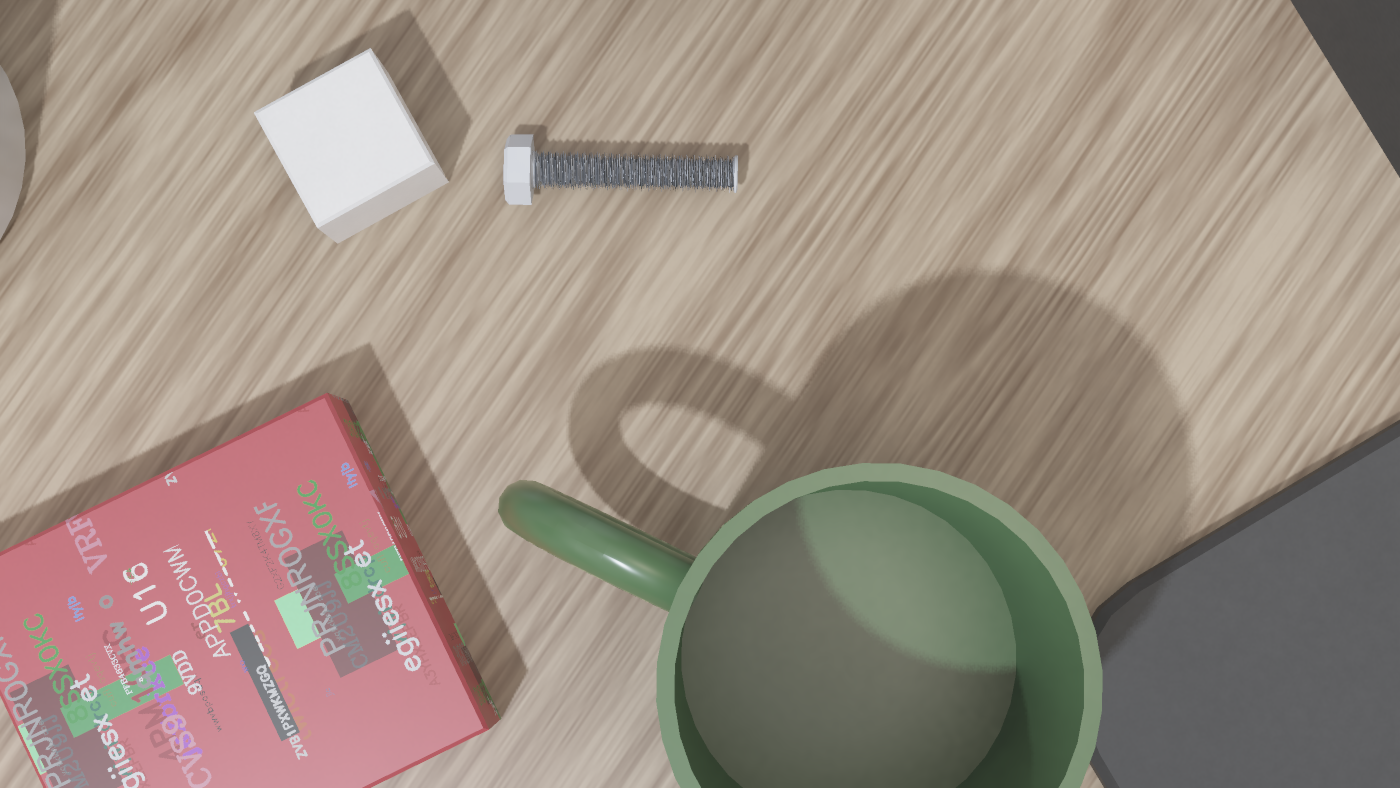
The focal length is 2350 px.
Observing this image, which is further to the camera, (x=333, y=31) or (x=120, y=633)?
(x=333, y=31)

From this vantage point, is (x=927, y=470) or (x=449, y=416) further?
(x=449, y=416)

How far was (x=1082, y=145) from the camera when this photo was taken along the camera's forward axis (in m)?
0.484

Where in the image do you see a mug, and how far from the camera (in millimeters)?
[854, 634], 475 millimeters

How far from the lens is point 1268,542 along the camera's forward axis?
18.48 inches

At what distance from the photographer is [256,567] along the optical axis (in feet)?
1.484

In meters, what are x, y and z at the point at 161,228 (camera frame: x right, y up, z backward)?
(-0.111, 0.034, -0.484)

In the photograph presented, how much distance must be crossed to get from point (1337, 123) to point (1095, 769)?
0.142m

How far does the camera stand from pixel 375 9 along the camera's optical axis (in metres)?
0.487

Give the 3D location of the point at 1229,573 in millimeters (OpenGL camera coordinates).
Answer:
(106, -36, -469)

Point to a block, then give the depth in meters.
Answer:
(351, 147), 0.459 meters

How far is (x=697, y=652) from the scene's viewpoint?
0.475 metres

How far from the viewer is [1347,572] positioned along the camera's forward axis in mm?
469

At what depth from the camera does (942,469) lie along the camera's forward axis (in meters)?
0.481

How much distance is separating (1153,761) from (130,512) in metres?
0.207

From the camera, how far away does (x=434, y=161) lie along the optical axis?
1.522ft

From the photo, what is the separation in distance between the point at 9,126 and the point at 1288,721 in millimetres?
281

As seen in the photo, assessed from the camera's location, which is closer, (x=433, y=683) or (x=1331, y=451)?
(x=433, y=683)

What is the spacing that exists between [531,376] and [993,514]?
127 millimetres
